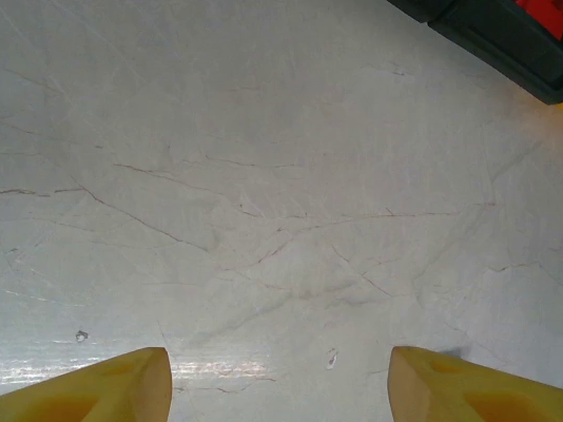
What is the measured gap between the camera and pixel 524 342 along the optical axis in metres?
0.341

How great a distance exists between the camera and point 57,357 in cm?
16.4

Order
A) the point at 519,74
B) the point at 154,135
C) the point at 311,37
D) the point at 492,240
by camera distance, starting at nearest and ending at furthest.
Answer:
1. the point at 154,135
2. the point at 311,37
3. the point at 519,74
4. the point at 492,240

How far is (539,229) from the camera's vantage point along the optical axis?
1.070 ft

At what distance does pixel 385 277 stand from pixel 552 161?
0.600ft

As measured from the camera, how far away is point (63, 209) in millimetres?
158

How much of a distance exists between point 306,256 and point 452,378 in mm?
146

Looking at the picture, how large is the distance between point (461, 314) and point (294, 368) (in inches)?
5.42

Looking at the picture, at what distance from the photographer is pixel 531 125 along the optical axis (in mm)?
301

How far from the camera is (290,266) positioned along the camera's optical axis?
0.703 ft

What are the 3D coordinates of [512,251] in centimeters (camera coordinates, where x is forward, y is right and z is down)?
(31.3, 17.5, 3.1)

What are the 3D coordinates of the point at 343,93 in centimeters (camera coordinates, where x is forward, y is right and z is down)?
(21.5, 3.2, -6.1)

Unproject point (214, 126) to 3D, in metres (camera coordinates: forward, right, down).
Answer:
(0.183, -0.030, -0.038)

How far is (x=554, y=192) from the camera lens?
1.081 feet

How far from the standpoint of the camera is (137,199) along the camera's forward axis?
0.562ft

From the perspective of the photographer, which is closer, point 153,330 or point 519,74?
point 153,330

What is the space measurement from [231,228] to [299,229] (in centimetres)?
3.8

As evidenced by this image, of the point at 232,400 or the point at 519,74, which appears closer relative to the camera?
the point at 232,400

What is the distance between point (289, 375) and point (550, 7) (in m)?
0.251

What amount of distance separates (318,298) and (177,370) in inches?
3.23

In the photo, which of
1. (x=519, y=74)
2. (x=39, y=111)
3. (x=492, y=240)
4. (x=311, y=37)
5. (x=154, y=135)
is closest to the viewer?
(x=39, y=111)

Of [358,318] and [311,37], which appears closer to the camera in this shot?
[311,37]

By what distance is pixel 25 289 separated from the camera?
0.155 meters
